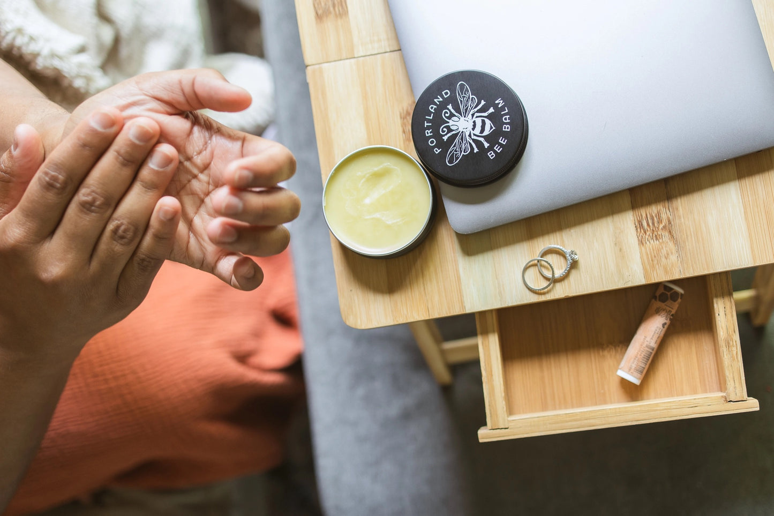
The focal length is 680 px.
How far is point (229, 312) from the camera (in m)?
0.56
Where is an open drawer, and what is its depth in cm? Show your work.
Position in the image: (590, 354)
Edges: (483, 377), (738, 347)
Apparent span = √((738 − 483)² + (377 − 347)²) = 257 px
Actual span ≈ 16.8 cm
Distance from the camera = focal length × actual span ÷ apparent span = 680 × 16.8 ÷ 257 = 44.5 cm
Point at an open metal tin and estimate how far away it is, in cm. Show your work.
Position in the image: (381, 187)
Edges: (330, 172), (429, 232)
Apparent span = √((429 − 330)² + (232 − 172)²) = 116 px
Actual span ≈ 6.9 cm
Distance from the camera = focal length × actual span ÷ apparent span = 680 × 6.9 ÷ 116 = 40.4 cm
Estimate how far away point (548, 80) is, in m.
0.39
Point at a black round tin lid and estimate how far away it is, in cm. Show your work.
Position in the image: (468, 128)
Edges: (439, 77), (497, 178)
Apparent span = √((497 − 439)² + (178 − 77)²) = 116 px
Actual span ≈ 6.7 cm
Distance from the camera = focal length × actual span ÷ apparent span = 680 × 6.7 ÷ 116 = 39.3 cm
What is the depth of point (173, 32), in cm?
55.4
